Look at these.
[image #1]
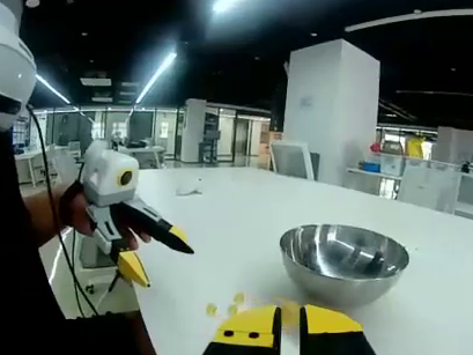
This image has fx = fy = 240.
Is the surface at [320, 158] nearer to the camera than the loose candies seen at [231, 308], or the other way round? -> Going with the loose candies seen at [231, 308].
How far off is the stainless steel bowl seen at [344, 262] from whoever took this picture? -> 357 mm, roughly.
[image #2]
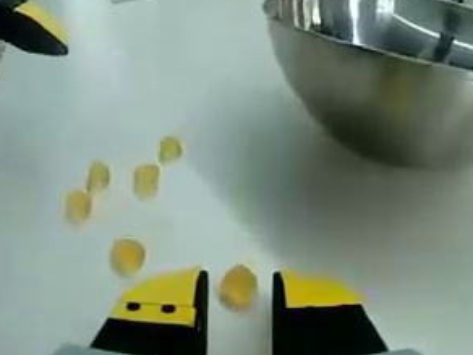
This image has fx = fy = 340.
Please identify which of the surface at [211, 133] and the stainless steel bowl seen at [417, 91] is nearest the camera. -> I'd say the stainless steel bowl seen at [417, 91].
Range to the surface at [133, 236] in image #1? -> 356 mm, roughly.
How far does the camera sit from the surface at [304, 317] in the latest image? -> Maybe 86 mm.
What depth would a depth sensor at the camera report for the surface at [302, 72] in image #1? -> 3418 mm from the camera.
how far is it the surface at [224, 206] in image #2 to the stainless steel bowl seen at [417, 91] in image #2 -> Estimated: 108 mm.
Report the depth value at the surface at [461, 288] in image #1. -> That's 274 mm.
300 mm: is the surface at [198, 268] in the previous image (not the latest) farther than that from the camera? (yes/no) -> Yes
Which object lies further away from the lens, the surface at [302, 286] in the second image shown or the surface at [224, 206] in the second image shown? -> Looks like the surface at [224, 206] in the second image shown.
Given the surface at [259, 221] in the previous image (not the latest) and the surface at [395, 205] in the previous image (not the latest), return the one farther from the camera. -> The surface at [395, 205] in the previous image (not the latest) is further.
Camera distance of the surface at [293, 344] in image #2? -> I'd say 77 mm.
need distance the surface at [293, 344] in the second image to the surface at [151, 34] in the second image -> roughly 470 mm
